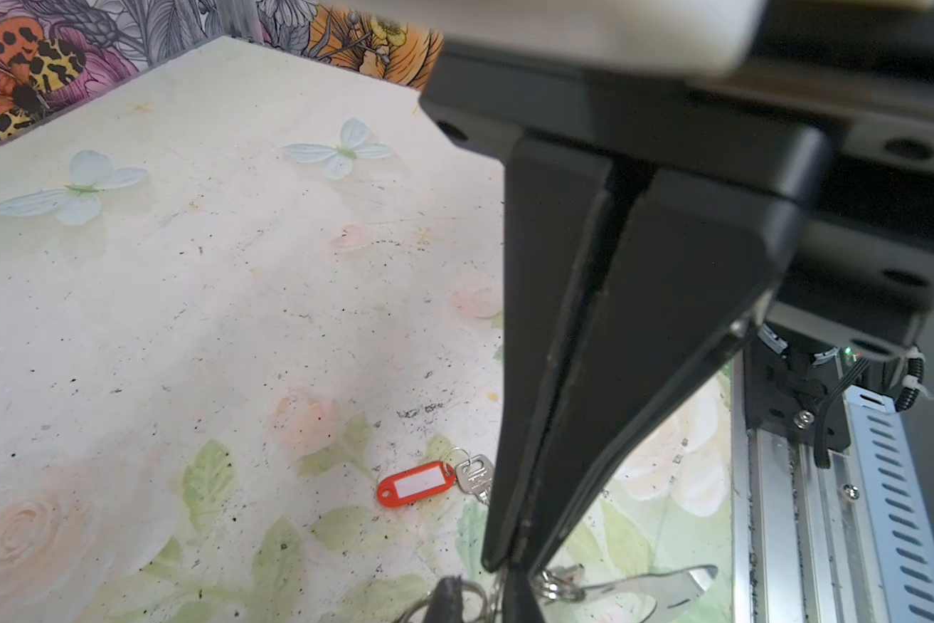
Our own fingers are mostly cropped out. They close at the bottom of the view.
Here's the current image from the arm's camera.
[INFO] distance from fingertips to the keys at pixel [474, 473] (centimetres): 21.6
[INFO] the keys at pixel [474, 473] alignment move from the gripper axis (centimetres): left by 0.4 / down by 12.7
